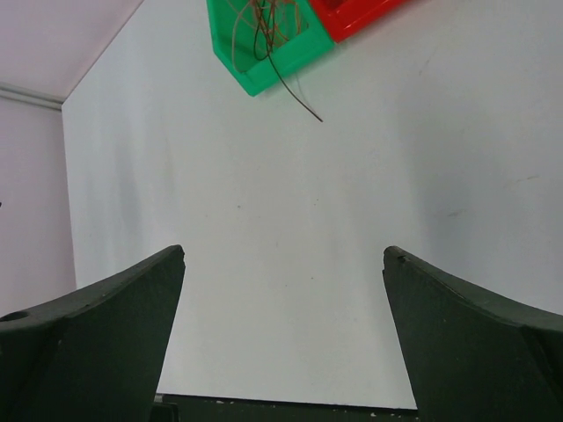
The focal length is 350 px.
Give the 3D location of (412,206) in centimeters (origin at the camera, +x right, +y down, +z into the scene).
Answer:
(11.8, -0.7, 32.1)

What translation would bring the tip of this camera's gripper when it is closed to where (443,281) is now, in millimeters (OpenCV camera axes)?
(47, 3, -50)

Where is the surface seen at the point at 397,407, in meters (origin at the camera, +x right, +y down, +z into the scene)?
(0.107, 0.186, 0.326)

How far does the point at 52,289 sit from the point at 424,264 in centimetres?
92.8

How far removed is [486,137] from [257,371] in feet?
1.217

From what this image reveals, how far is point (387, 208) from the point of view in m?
0.336

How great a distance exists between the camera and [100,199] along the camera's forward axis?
733 millimetres

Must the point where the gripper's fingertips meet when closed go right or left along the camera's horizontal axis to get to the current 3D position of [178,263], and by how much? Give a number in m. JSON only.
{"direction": "left", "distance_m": 0.042}

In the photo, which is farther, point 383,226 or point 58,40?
point 58,40

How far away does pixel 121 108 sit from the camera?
685 mm

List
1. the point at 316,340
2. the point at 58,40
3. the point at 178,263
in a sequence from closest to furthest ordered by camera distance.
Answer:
the point at 178,263, the point at 316,340, the point at 58,40

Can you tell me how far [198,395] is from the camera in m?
0.518

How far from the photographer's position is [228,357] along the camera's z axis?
18.75 inches

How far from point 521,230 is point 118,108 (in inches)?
28.04

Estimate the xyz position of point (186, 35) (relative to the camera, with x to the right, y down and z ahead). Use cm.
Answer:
(-16.1, -28.8, 55.2)

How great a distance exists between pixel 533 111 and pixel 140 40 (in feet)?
2.141

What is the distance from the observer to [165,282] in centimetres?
12.6

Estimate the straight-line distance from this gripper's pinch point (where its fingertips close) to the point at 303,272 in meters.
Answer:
0.255

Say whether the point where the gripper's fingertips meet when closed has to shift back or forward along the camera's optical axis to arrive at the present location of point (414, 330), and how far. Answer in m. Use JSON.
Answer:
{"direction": "back", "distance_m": 0.036}

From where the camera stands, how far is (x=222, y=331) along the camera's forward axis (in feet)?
1.591

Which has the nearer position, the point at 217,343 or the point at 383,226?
the point at 383,226

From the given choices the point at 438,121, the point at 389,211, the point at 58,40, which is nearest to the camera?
the point at 438,121

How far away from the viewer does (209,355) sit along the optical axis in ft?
1.644

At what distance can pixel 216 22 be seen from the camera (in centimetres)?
38.7

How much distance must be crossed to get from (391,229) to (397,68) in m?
0.157

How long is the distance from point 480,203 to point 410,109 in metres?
0.108
